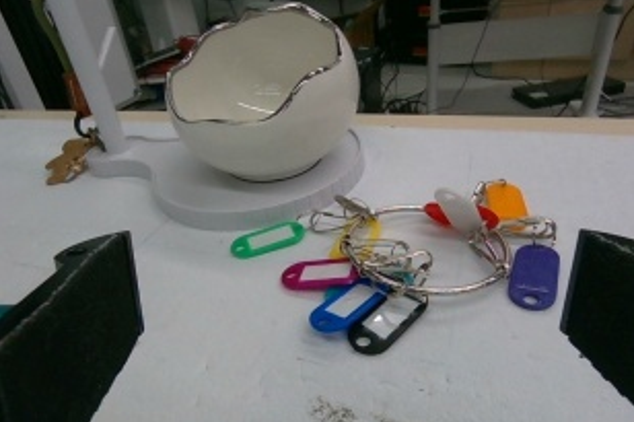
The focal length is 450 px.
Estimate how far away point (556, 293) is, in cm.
21.5
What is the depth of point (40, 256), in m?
0.305
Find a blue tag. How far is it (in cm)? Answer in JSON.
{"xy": [534, 276], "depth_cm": 22.1}
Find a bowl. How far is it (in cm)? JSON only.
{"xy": [264, 81], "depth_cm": 35.7}
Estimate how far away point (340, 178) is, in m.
0.311
